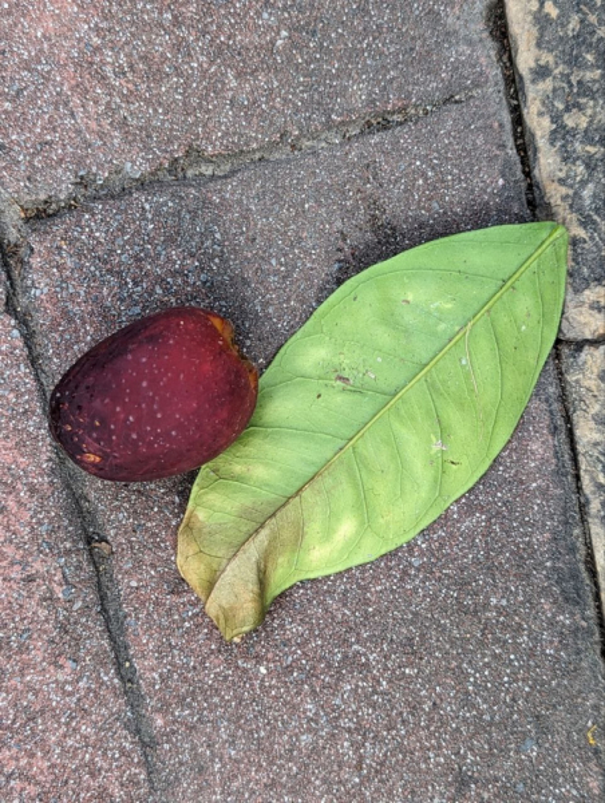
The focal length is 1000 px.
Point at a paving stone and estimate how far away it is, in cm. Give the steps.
Position in the image: (268, 230)
Endpoints: (27, 303), (517, 162)
Size in pixels = √((517 - 27)² + (303 - 162)²) = 510 px
Actual size ≈ 11.0 cm
Depth = focal length × actual size / size in pixels = 1000 × 11.0 / 510 = 21.6 cm
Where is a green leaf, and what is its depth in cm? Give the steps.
Position in the image: (375, 416)
Endpoints: (202, 597), (560, 228)
Size in pixels = √((560 - 202)² + (597 - 228)²) = 514 px
Actual size ≈ 10.6 cm
Depth = focal length × actual size / size in pixels = 1000 × 10.6 / 514 = 20.6 cm
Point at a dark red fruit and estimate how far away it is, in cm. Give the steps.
Position in the image: (154, 398)
Endpoints: (58, 440), (242, 358)
Size in pixels = √((242 - 58)² + (440 - 358)²) = 201 px
Actual size ≈ 3.8 cm
Depth = focal length × actual size / size in pixels = 1000 × 3.8 / 201 = 18.9 cm
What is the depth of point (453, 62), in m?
0.216
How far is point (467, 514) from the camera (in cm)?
21.9
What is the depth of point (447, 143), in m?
0.217
